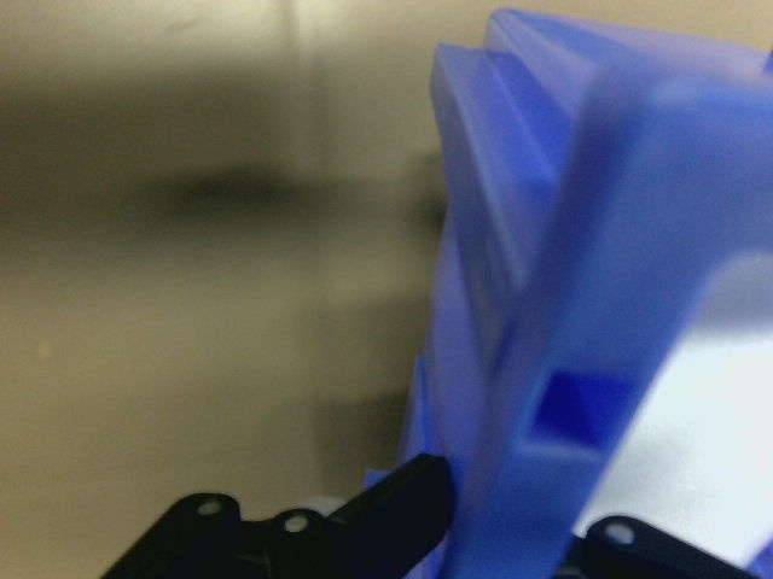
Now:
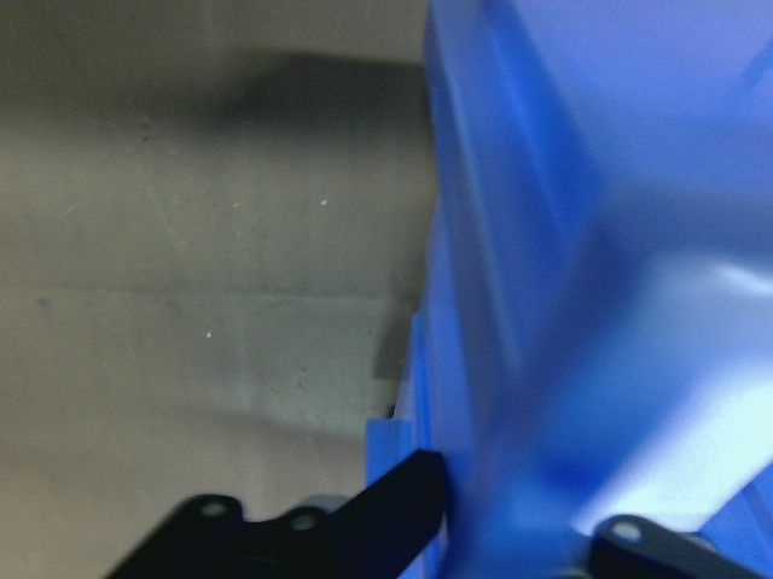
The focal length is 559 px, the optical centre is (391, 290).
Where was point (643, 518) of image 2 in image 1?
moved
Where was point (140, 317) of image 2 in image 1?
hidden
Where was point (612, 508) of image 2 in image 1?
moved
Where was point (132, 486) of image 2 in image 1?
hidden
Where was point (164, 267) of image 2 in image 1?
hidden
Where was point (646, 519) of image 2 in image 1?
moved
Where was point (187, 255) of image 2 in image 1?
hidden
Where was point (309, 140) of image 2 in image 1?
out of view
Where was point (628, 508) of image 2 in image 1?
moved
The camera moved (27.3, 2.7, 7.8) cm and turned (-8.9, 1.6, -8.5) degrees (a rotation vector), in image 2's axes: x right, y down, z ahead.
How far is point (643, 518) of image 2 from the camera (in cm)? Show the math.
In image 1: it moved, so can't triangulate
Depth ≈ 11.1 cm
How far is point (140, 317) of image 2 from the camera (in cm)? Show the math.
In image 1: hidden, so can't triangulate
Depth ≈ 25.4 cm
